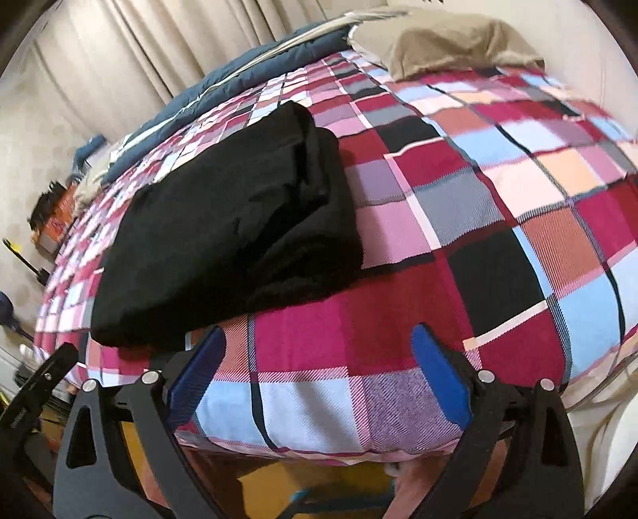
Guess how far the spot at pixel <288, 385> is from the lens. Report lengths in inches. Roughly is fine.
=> 5 inches or so.
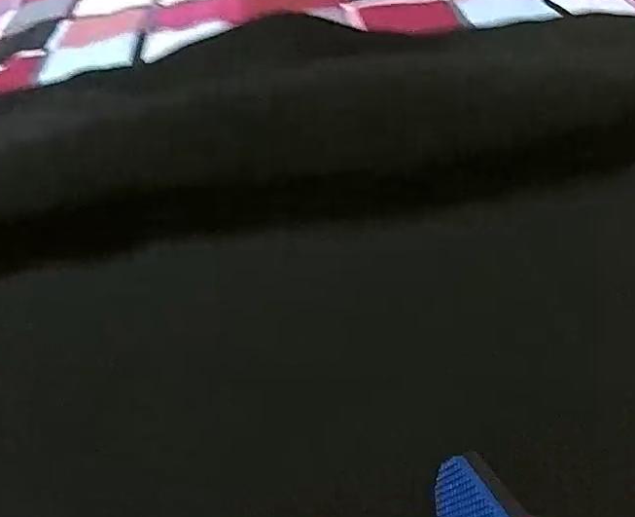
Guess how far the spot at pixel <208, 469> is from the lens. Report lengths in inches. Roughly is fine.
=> 6 inches or so.
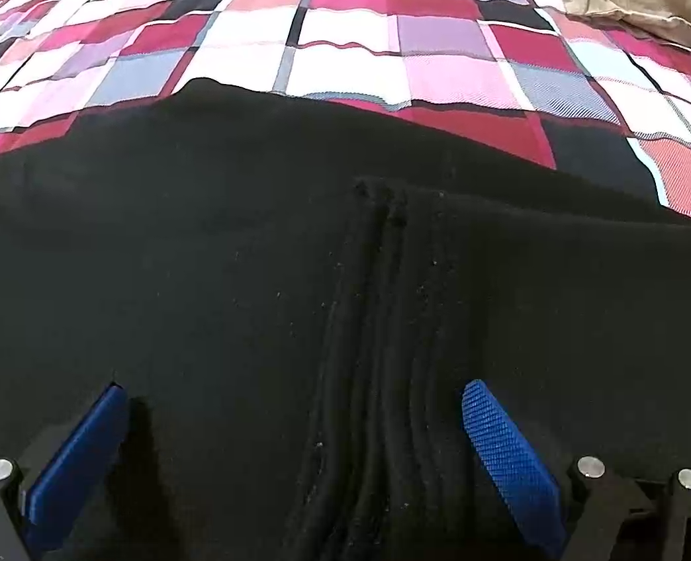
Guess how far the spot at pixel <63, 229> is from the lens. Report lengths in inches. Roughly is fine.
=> 5 inches or so.
